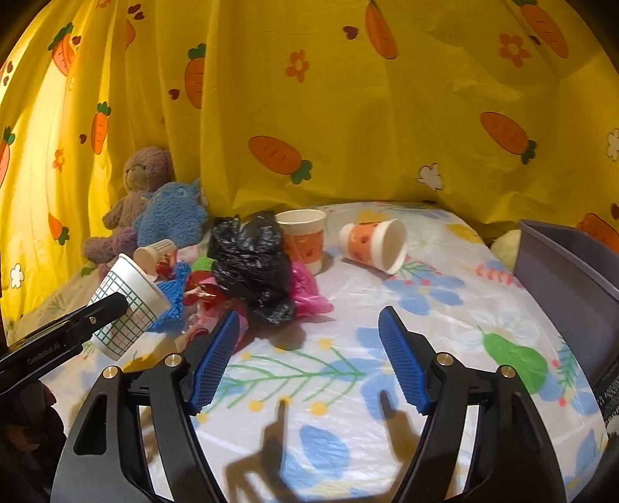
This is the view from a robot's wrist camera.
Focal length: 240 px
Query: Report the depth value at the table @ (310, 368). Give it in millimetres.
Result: around 192 millimetres
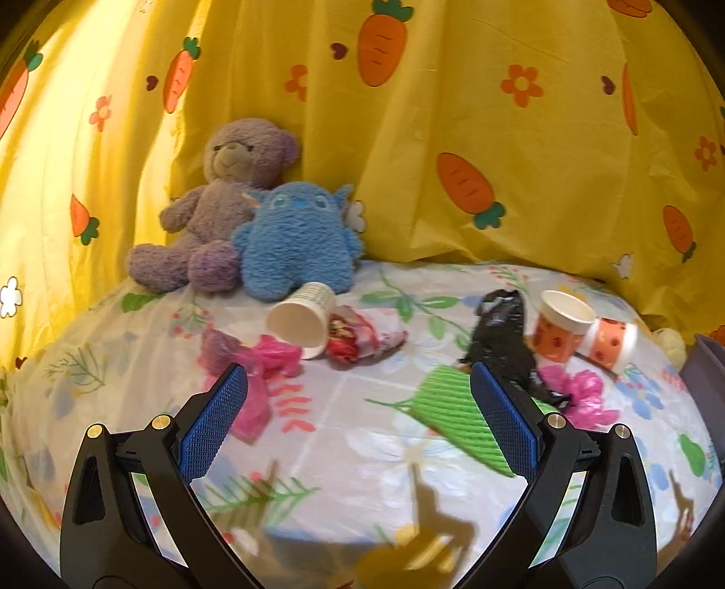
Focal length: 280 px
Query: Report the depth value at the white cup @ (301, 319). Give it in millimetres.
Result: around 268 millimetres
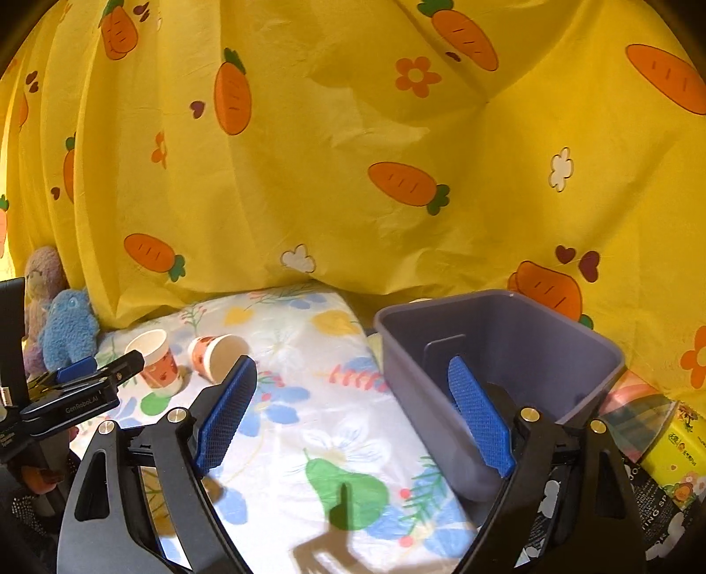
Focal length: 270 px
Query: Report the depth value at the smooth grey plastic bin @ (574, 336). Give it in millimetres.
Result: around 245 millimetres
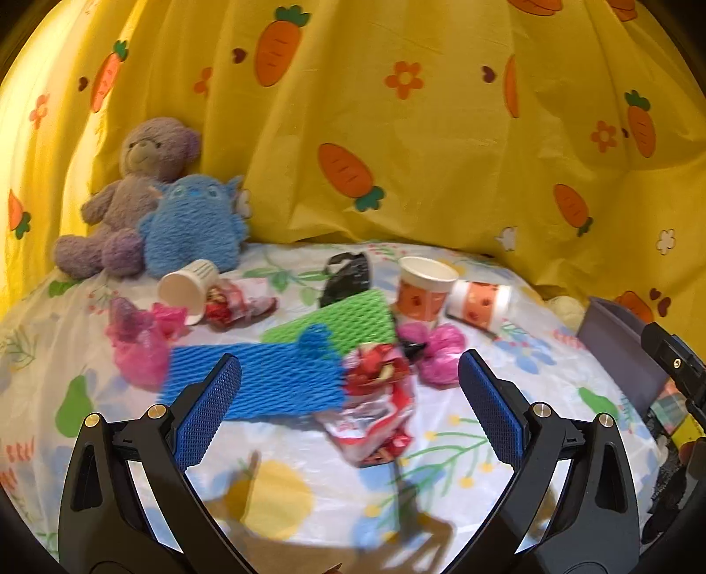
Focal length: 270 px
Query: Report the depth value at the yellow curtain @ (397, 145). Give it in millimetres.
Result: around 455 millimetres
